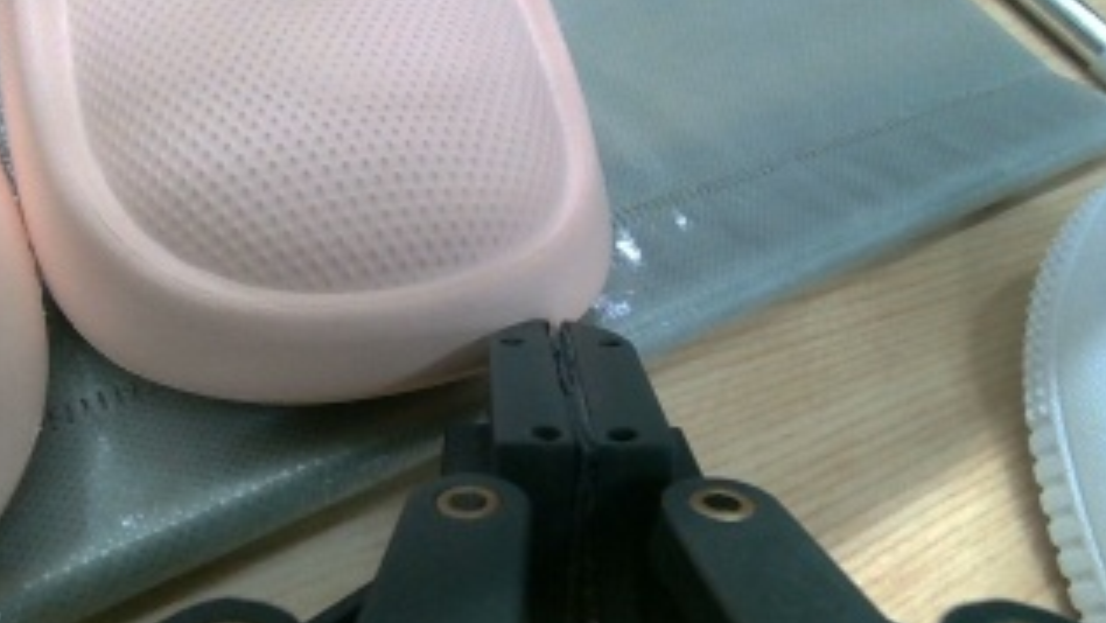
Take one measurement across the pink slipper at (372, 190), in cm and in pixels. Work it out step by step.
True span ≈ 7.6 cm
Opposite edges: (22, 190), (600, 190)
Span in pixels = 600 − 22 = 578 px
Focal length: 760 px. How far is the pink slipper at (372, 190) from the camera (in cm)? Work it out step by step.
Depth = focal length × true span ÷ span in pixels = 760 × 7.6 ÷ 578 = 10.0 cm
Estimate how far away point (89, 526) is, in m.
0.096
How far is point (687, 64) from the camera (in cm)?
17.5
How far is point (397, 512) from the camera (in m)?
0.113
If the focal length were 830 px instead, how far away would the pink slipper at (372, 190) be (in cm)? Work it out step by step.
Depth = focal length × true span ÷ span in pixels = 830 × 7.6 ÷ 578 = 10.9 cm
